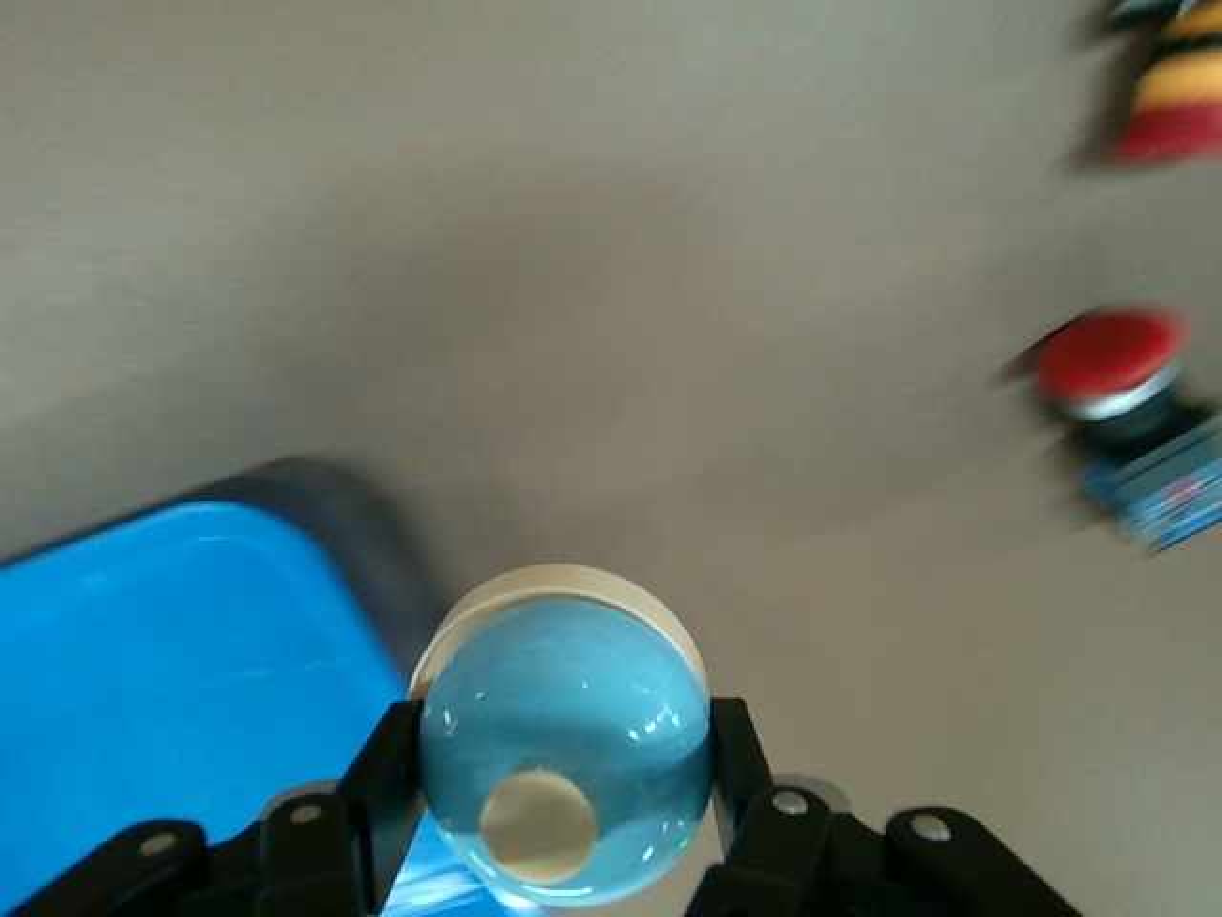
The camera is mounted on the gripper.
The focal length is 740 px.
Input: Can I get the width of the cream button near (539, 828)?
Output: 19 mm
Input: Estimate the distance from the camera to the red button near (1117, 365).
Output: 224 mm
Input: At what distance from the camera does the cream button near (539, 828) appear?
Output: 122 mm
